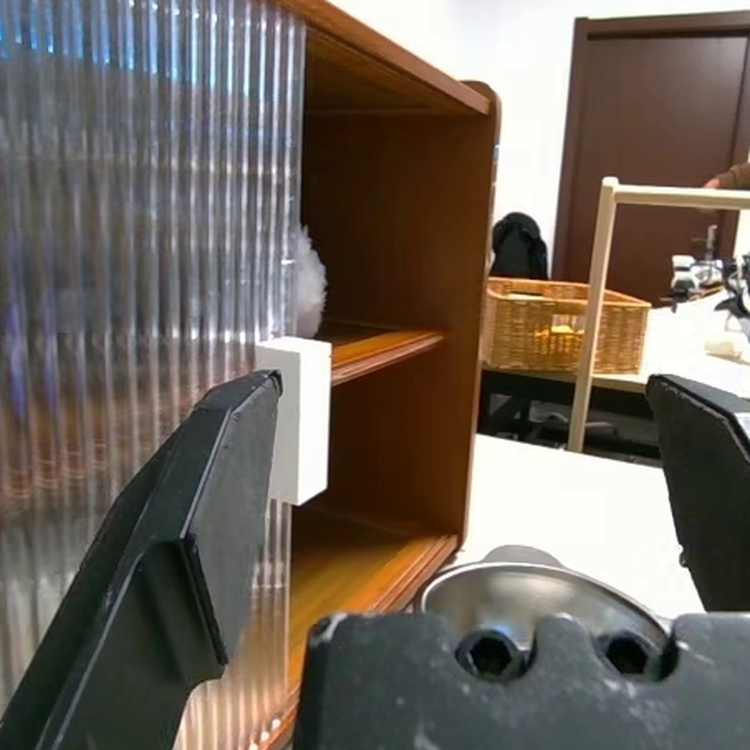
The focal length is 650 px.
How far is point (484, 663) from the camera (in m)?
0.062
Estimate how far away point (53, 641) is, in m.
0.063
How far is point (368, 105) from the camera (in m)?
0.448
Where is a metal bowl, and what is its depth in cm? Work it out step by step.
Location: (507, 598)
Edges: (418, 605), (639, 605)
Apparent size = 639 − 418 = 221 px
Physical size ≈ 12.5 cm
Distance from the camera = focal length × physical size / apparent size = 650 × 12.5 / 221 = 36.8 cm
